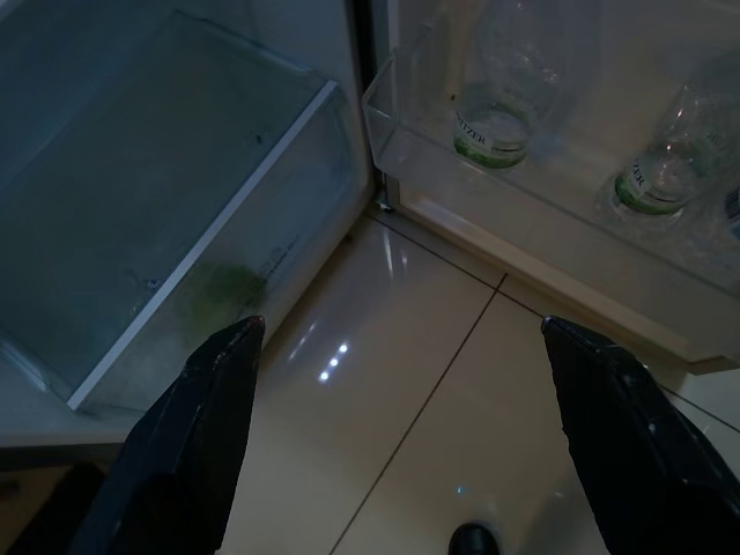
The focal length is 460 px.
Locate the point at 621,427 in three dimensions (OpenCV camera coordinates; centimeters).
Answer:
(4.1, 2.4, 7.4)

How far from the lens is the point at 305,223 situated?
2.175 feet

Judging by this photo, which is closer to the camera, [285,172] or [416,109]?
[416,109]

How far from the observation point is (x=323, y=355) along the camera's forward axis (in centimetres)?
72.5

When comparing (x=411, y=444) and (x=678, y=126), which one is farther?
(x=411, y=444)

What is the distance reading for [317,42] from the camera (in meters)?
0.477

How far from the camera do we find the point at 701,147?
0.289 m

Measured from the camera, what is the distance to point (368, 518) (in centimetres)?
65.4

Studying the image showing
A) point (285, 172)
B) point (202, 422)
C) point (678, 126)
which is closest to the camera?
point (202, 422)

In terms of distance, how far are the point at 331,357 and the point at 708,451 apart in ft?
2.212

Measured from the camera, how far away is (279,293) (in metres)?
0.676

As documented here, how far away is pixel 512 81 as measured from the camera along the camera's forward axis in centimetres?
33.2

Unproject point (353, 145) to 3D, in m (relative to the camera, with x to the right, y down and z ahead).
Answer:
(-0.022, -0.178, 0.624)

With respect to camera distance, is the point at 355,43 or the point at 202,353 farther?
the point at 355,43

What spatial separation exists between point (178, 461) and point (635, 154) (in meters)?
0.358

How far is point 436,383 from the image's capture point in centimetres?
70.7

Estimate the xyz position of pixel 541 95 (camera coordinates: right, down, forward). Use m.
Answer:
(0.123, -0.130, 0.329)

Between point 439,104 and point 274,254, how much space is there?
326 millimetres

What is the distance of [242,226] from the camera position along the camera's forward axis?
1.667 ft

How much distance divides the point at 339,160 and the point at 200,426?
0.595m

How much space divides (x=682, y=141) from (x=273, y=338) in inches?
23.29

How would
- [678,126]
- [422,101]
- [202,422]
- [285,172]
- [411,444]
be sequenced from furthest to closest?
[411,444], [285,172], [422,101], [678,126], [202,422]

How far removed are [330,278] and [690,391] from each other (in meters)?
0.566
